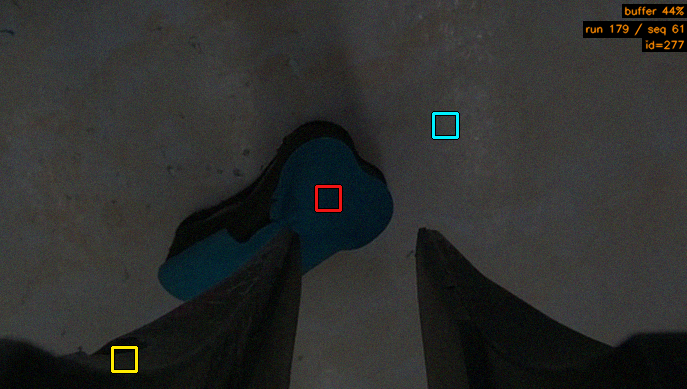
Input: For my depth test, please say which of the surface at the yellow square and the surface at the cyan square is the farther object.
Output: the surface at the cyan square
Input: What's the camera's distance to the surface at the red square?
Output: about 16.9 cm
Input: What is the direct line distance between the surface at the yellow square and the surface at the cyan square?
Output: about 13.1 cm
